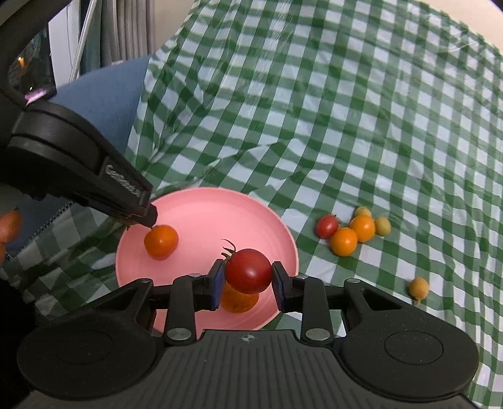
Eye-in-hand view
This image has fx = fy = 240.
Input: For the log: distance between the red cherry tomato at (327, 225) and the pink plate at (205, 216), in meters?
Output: Roughly 0.161 m.
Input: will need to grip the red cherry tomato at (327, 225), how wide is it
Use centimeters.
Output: Roughly 3.6 cm.
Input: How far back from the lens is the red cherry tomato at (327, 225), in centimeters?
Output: Roughly 30.2 cm.
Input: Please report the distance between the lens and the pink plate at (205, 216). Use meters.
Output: Roughly 0.299 m.
